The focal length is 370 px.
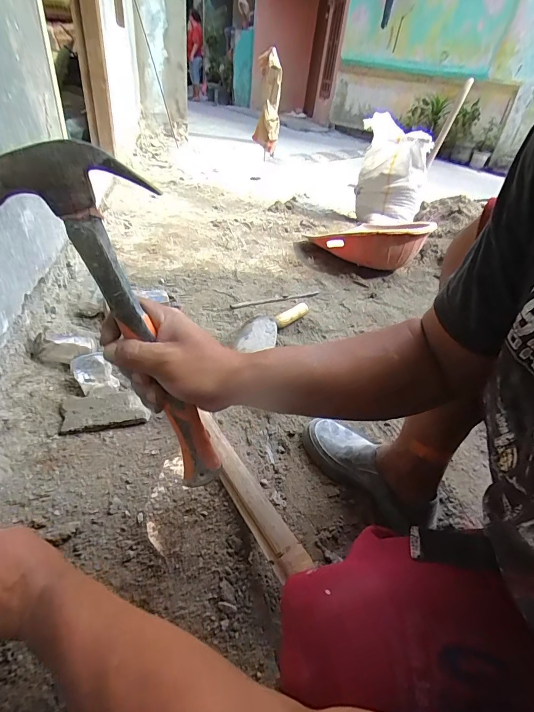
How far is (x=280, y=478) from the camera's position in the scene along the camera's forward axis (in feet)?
2.174

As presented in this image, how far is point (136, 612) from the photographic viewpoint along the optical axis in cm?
29.3

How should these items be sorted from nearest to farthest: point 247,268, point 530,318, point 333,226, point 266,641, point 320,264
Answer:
point 530,318
point 266,641
point 247,268
point 320,264
point 333,226

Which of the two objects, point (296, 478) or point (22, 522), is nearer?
point (22, 522)

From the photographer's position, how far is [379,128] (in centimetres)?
144.3

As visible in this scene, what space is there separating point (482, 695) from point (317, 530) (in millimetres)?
402

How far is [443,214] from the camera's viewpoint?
1703mm

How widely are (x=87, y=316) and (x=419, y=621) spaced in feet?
2.777

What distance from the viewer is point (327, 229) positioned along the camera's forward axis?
1.550 m

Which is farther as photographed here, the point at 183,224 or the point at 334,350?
the point at 183,224

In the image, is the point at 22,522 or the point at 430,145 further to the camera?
the point at 430,145

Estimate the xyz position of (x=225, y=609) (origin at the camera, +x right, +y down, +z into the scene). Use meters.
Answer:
(-0.048, 0.294, 0.429)

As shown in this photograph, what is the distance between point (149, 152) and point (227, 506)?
2.368 metres

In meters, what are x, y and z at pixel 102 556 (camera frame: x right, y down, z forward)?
(-0.205, 0.250, 0.461)

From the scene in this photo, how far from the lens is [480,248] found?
0.298 meters

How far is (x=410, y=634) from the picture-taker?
0.230m

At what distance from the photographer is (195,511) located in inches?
19.88

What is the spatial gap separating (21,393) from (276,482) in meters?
0.462

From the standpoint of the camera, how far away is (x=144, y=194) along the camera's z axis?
59.03 inches

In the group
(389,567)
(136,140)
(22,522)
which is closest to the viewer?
(389,567)

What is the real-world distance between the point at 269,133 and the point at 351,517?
2539 millimetres

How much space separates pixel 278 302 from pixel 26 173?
2.714 feet

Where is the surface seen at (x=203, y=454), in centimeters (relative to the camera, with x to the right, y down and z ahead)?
(-6.5, 10.1, 38.0)
